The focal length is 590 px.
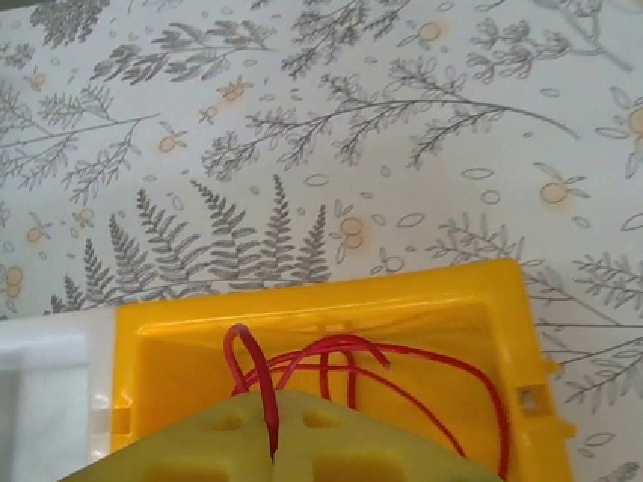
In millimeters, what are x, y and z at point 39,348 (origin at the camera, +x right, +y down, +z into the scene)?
(-94, 36, 192)

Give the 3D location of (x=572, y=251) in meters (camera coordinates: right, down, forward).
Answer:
(0.091, 0.003, 0.225)

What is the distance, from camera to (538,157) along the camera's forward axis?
23.5 centimetres

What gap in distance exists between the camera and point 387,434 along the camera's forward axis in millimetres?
78

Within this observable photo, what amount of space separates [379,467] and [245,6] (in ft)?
0.885

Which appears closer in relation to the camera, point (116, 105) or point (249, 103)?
point (249, 103)

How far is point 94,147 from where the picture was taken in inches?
11.94

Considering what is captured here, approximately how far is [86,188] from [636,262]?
24.9 centimetres

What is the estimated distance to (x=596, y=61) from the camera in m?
0.237

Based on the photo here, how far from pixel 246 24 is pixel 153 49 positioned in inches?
2.20

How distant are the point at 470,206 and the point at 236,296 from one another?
0.110 m

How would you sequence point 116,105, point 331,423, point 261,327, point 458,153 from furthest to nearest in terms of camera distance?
point 116,105, point 458,153, point 261,327, point 331,423

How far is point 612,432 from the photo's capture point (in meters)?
0.209

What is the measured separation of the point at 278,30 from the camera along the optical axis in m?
0.285

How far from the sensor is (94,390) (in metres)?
0.179

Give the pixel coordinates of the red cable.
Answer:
(353,383)

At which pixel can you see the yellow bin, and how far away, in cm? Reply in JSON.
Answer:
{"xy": [411, 307], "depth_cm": 15.9}

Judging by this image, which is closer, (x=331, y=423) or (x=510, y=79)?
(x=331, y=423)

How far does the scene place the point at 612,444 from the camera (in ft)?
0.682
